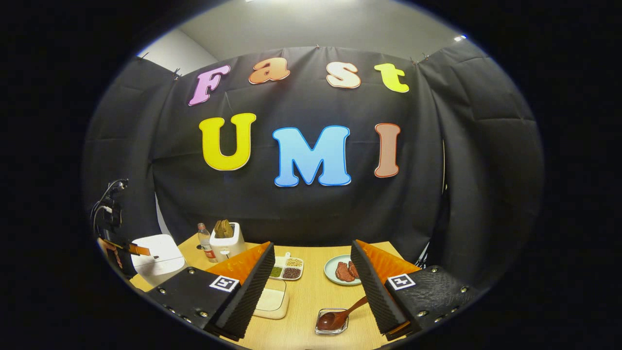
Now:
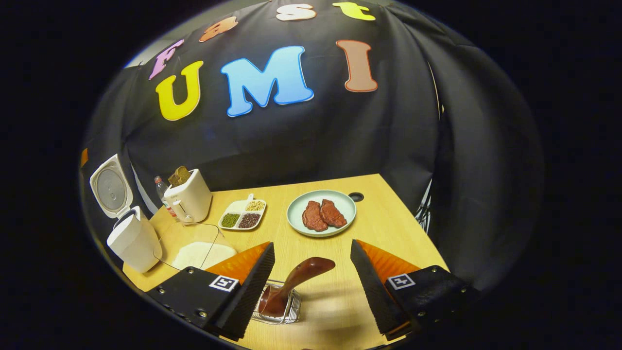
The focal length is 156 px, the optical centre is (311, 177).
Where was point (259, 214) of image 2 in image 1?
[299, 269]
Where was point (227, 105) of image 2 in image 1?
[276, 173]
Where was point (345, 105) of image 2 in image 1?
[372, 187]
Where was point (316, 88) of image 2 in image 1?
[353, 174]
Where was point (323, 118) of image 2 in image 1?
[354, 198]
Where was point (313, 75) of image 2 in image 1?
[353, 160]
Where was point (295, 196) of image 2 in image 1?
[327, 258]
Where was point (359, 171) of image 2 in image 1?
[374, 239]
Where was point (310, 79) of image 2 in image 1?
[350, 165]
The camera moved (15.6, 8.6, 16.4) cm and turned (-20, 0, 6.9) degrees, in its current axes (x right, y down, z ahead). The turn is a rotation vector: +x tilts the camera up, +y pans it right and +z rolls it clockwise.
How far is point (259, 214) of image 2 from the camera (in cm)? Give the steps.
In image 1: (299, 269)
Lens distortion: too large to triangulate
Estimated depth ≈ 47.1 cm
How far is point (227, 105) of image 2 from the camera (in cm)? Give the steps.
In image 1: (276, 173)
Lens distortion: too large to triangulate
Estimated depth ≈ 48.1 cm
